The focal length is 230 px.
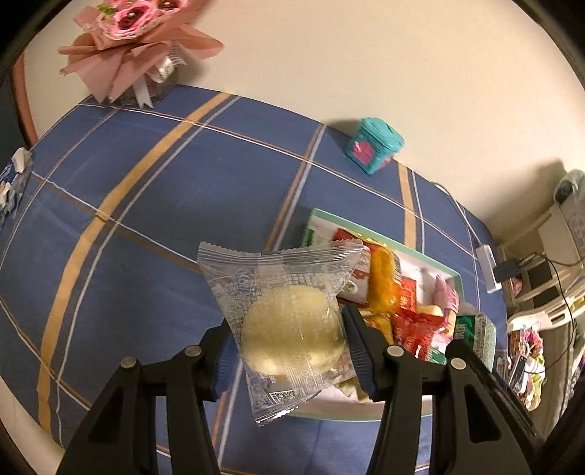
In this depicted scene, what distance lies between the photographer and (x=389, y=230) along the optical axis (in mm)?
334

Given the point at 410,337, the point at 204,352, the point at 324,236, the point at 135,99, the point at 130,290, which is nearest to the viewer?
the point at 204,352

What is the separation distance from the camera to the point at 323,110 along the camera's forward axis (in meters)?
0.403

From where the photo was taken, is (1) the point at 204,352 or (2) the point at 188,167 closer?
(1) the point at 204,352

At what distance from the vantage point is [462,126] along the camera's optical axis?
1.056ft

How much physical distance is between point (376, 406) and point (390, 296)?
0.138m

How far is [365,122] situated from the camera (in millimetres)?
327

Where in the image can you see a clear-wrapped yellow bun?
[289, 322]

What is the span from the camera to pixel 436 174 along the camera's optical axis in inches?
17.55

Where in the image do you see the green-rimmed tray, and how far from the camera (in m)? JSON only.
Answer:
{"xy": [453, 272], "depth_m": 0.309}

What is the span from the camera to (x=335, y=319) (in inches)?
4.00

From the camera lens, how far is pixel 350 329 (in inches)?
3.77

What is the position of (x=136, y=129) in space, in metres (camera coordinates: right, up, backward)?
(-0.275, 0.217, -0.285)

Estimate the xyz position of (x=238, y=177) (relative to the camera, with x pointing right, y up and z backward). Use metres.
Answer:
(-0.074, 0.104, -0.295)

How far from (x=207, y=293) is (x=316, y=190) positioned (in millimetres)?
210

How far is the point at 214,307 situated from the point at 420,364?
0.197m

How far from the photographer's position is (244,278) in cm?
10.2

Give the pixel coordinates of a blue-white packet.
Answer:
(13, 183)

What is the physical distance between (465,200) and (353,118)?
1.245 ft

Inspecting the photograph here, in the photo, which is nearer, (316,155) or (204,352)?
(204,352)
